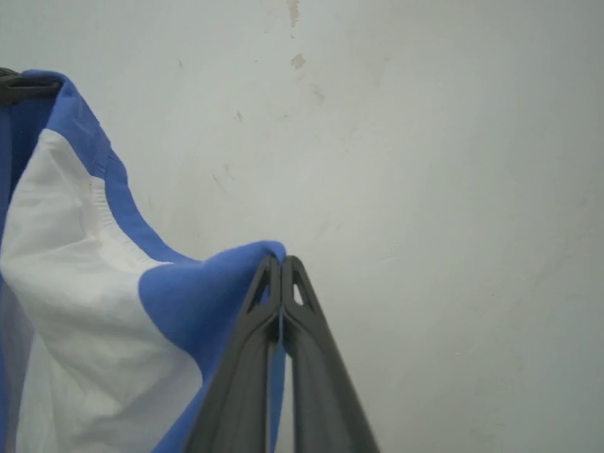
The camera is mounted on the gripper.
Would you say pixel (353, 209) sits under 20 inches away from the camera? True or false?
True
So which is further, pixel (261, 217) or pixel (598, 294)? Reply in plain English.
That's pixel (261, 217).
Between pixel (419, 408) and pixel (434, 66), which is at greater depth? Reply in plain English.
It's pixel (419, 408).
What's the depth of pixel (323, 88) in this frame (inches)? Reply in plain English.
14.1 inches from the camera.
I'd like the distance from the camera to pixel (474, 294). Answer in inches. Reply in plain English.
Looks like 13.0 inches.
